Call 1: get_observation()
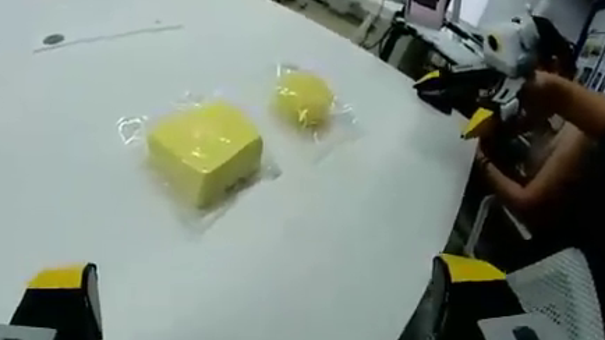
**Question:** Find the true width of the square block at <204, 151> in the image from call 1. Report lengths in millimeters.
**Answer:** 103

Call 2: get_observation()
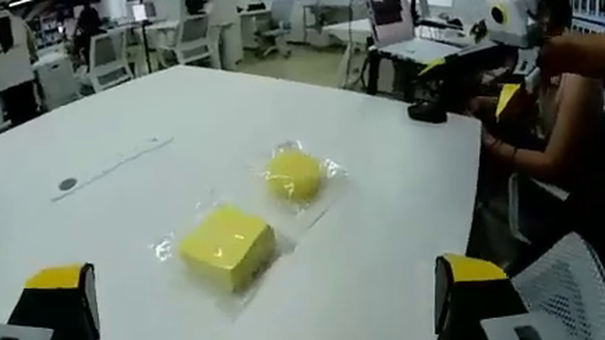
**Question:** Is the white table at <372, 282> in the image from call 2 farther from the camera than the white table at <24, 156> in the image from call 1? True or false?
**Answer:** True

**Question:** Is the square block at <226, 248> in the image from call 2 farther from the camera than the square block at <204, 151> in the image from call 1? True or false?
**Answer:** True

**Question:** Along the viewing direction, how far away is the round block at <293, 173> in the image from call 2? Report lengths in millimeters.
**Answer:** 403

